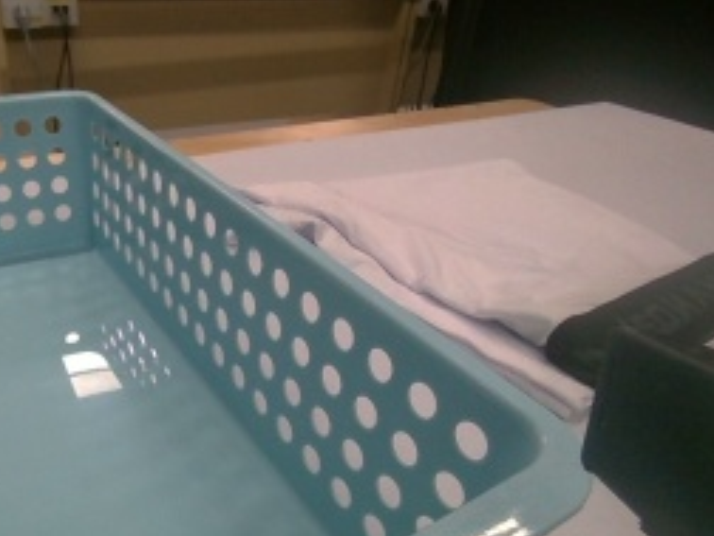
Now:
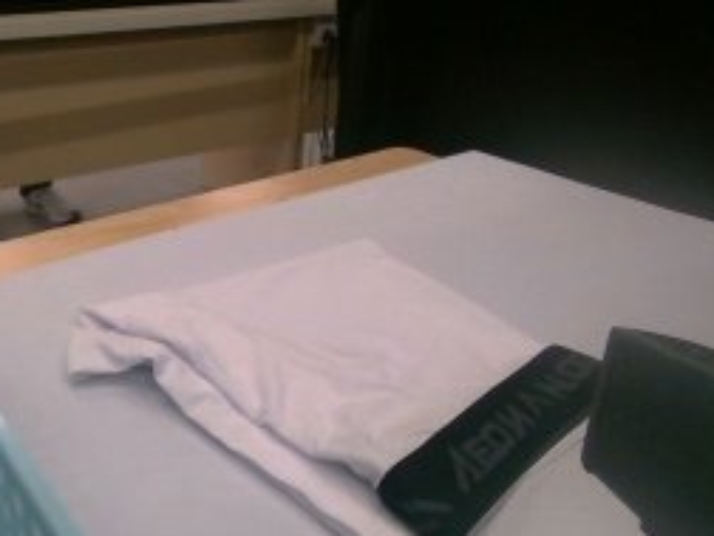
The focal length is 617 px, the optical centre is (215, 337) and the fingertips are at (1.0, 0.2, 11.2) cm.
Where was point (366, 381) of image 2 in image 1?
[522, 265]
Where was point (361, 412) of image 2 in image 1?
[519, 287]
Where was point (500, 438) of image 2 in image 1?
[666, 317]
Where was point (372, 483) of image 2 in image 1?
[537, 338]
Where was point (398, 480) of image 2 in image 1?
[570, 331]
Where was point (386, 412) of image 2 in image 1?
[546, 288]
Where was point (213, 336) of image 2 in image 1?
[364, 218]
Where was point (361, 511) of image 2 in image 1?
[527, 360]
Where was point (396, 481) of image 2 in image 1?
[568, 332]
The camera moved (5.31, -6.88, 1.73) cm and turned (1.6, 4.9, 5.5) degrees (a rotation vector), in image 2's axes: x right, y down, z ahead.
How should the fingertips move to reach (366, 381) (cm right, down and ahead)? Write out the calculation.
Match in image 1: (522, 265)
Lens distortion: small
Without the rotation = (522, 265) rotated by (-1.6, -4.9, -5.5) degrees = (451, 259)
Shift in y = 259 - 381 = -122 px
Pixels from centre = 259 - 337 = -78 px
Depth = (focal length * move down - pixels from centre * move ahead) / shift = (617 * (-6.88) - (-78) * 1.73) / (-122) = (-4244.96 - (-134.94)) / (-122) = -4110.02 / (-122) = 33.7 cm
Right of the camera = (x - centre x) * depth / focal length = (366 - 215) * 33.7 / 617 = 8.2 cm
Down from the camera = (y - centre y) * depth / focal length = (381 - 337) * 33.7 / 617 = 2.4 cm
From the fingertips = (right, down, depth) - fingertips = (8.2, 2.4, 33.7) - (1.0, 0.2, 11.2) = (7.2, 2.2, 22.5) cm
Between the fingers? no
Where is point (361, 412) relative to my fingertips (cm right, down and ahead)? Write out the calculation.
Match in image 1: (519, 287)
Lens distortion: small
Without the rotation = (519, 287) rotated by (-1.6, -4.9, -5.5) degrees = (450, 281)
Shift in y = 281 - 412 = -131 px
Pixels from centre = 281 - 337 = -56 px
Depth = (focal length * move down - pixels from centre * move ahead) / shift = (617 * (-6.88) - (-56) * 1.73) / (-131) = (-4244.96 - (-96.88)) / (-131) = -4148.08 / (-131) = 31.7 cm
Right of the camera = (x - centre x) * depth / focal length = (361 - 215) * 31.7 / 617 = 7.5 cm
Down from the camera = (y - centre y) * depth / focal length = (412 - 337) * 31.7 / 617 = 3.9 cm
From the fingertips = (right, down, depth) - fingertips = (7.5, 3.9, 31.7) - (1.0, 0.2, 11.2) = (6.5, 3.7, 20.5) cm
Between the fingers? no
